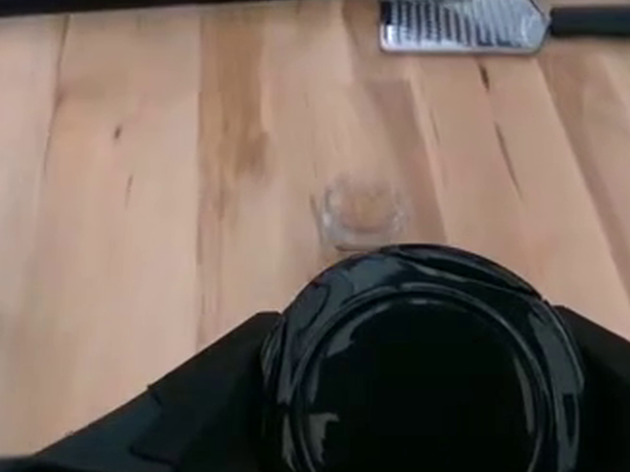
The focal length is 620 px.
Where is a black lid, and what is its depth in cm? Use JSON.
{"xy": [425, 390], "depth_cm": 7.8}
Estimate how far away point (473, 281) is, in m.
0.082
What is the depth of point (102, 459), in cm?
5.8
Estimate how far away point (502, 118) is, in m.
0.388
